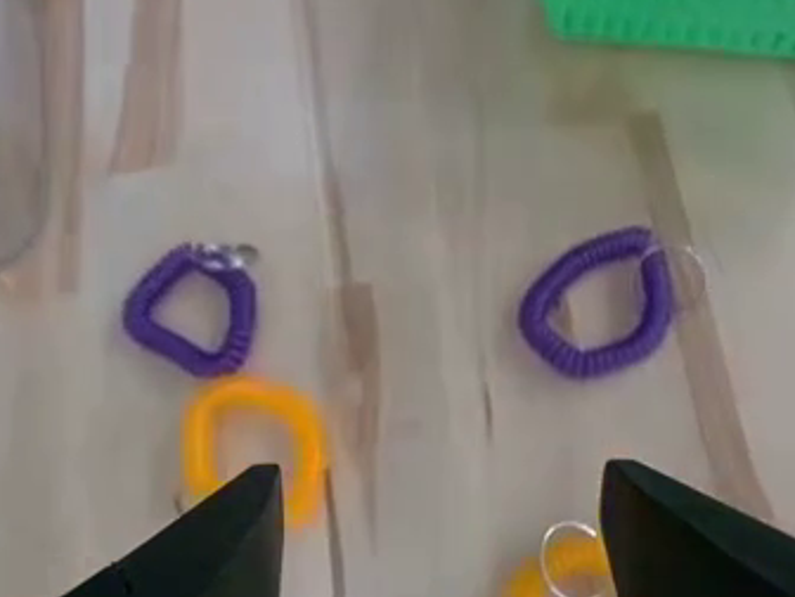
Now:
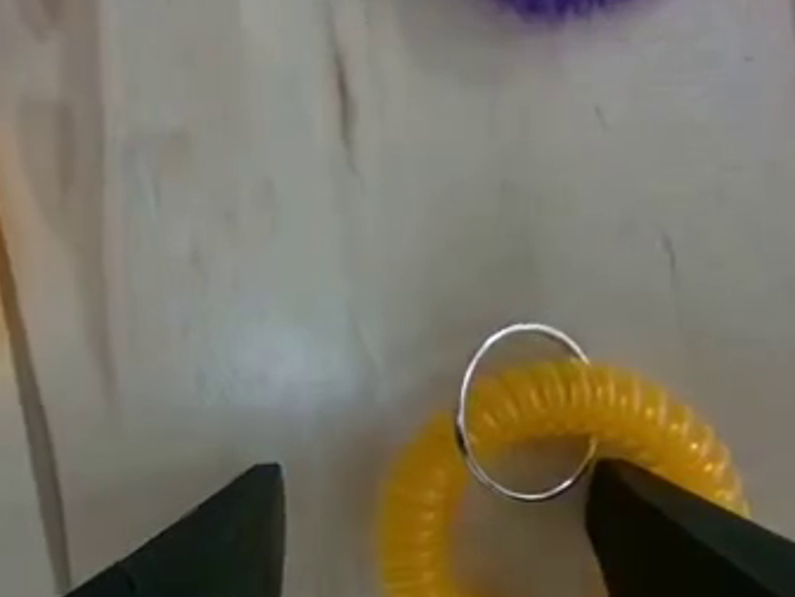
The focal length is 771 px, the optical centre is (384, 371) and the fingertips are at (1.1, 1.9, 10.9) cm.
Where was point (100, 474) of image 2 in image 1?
[364, 582]
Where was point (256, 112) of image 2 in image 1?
[448, 414]
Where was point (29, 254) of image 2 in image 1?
[340, 475]
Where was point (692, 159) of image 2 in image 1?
[644, 443]
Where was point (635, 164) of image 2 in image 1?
[618, 444]
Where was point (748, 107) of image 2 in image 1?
[669, 421]
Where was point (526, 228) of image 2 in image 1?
[568, 474]
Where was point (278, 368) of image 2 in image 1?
[451, 535]
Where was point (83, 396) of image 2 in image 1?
[360, 543]
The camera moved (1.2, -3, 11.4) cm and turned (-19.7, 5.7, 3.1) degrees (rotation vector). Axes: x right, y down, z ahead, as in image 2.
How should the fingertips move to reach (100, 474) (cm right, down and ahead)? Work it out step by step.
Match in image 1: (364, 582)
Lens distortion: small
Without the rotation = (364, 582) rotated by (19.7, -5.7, -3.1) degrees = (292, 315)
Disparity in x = 292 - 100 = 192 px
Pixels from centre = 292 - 384 = -92 px
Depth = (focal length * move right - pixels from centre * move ahead) / disparity = (771 * 1.2 - (-92) * 11.4) / 192 = (925.2 - (-1048.8)) / 192 = 1974 / 192 = 10.3 cm
Right of the camera = (x - centre x) * depth / focal length = (100 - 384) * 10.3 / 771 = -3.8 cm
Down from the camera = (y - centre y) * depth / focal length = (474 - 371) * 10.3 / 771 = 1.4 cm
Offset = (right, down, depth) - fingertips = (-3.8, 1.4, 10.3) - (1.1, 1.9, 10.9) = (-4.9, -0.5, -0.6) cm
Between the fingers? maybe
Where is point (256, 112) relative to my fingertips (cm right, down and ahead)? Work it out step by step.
Match in image 1: (448, 414)
Lens distortion: small
Without the rotation = (448, 414) rotated by (19.7, -5.7, -3.1) degrees = (366, 141)
Disparity in x = 366 - 256 = 110 px
Pixels from centre = 366 - 384 = -18 px
Depth = (focal length * move right - pixels from centre * move ahead) / disparity = (771 * 1.2 - (-18) * 11.4) / 110 = (925.2 - (-205.2)) / 110 = 1130.4 / 110 = 10.3 cm
Right of the camera = (x - centre x) * depth / focal length = (256 - 384) * 10.3 / 771 = -1.7 cm
Down from the camera = (y - centre y) * depth / focal length = (112 - 371) * 10.3 / 771 = -3.5 cm
Offset = (right, down, depth) - fingertips = (-1.7, -3.5, 10.3) - (1.1, 1.9, 10.9) = (-2.8, -5.4, -0.6) cm
Between the fingers? no
